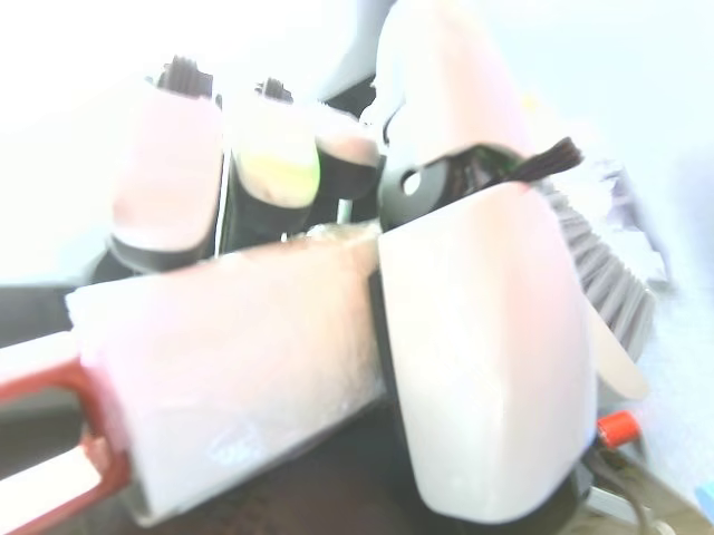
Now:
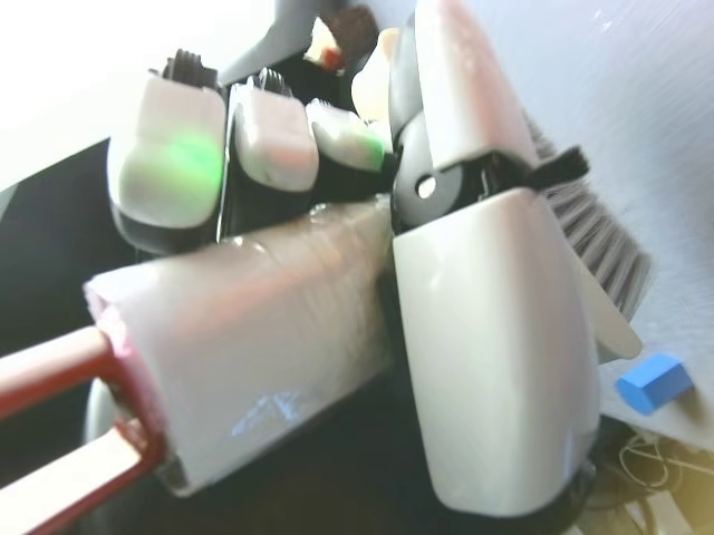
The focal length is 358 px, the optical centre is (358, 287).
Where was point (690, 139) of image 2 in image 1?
out of view
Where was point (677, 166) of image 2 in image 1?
out of view
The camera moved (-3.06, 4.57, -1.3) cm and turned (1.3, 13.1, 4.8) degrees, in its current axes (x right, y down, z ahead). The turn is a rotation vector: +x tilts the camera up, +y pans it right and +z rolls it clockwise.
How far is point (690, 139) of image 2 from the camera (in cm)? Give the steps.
In image 1: out of view, so can't triangulate
Estimated depth ≈ 16.5 cm
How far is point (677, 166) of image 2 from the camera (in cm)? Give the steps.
In image 1: out of view, so can't triangulate
Estimated depth ≈ 17.7 cm
